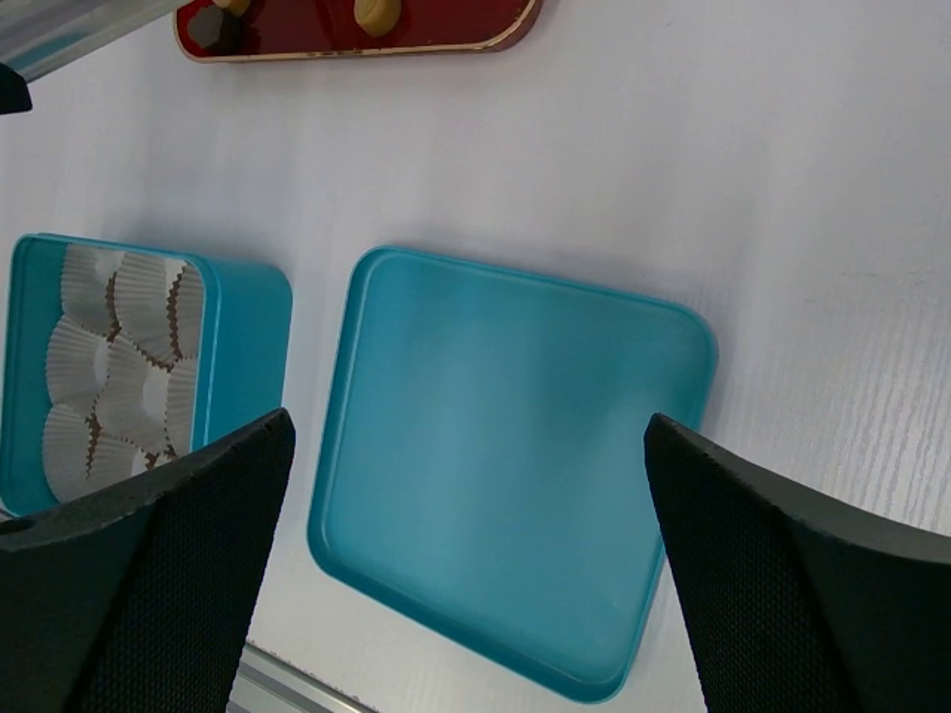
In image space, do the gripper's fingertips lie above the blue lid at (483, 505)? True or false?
True.
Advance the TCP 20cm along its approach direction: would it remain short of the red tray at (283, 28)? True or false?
True
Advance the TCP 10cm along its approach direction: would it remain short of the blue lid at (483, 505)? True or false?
False
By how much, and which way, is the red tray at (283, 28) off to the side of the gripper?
That's 11.2cm left.
